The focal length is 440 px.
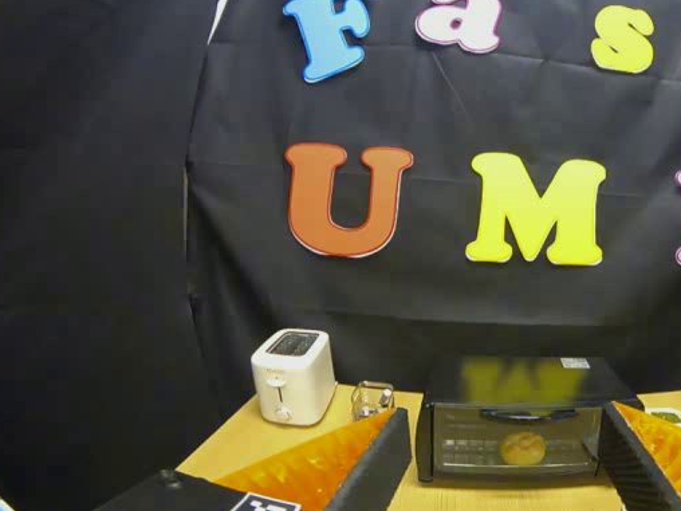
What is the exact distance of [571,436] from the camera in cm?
53.8

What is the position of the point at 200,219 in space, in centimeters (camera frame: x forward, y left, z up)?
(114.8, 39.9, 10.1)

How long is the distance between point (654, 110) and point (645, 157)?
159mm

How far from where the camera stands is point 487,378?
65.2cm

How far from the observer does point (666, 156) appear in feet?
2.752

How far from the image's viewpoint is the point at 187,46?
1010mm

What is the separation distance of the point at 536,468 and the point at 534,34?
1146 millimetres

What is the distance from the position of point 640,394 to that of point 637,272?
38.8 cm

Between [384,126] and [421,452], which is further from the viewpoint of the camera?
[384,126]

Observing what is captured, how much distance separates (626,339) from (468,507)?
716mm

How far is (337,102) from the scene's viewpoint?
1.083 metres

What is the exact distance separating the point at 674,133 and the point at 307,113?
0.997 meters

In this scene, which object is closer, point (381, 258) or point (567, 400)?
point (567, 400)

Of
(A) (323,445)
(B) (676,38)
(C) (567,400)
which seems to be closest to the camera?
(A) (323,445)

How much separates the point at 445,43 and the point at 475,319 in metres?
0.830

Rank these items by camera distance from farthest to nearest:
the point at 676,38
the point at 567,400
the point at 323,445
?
the point at 676,38, the point at 567,400, the point at 323,445

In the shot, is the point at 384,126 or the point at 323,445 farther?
the point at 384,126

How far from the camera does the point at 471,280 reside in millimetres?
1037

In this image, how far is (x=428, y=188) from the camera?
1.044 m

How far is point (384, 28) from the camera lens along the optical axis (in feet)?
3.361

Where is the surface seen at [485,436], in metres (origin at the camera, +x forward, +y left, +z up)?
(0.576, -0.195, -0.318)

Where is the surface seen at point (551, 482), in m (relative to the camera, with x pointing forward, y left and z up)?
(0.562, -0.302, -0.443)

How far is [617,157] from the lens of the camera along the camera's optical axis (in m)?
0.886
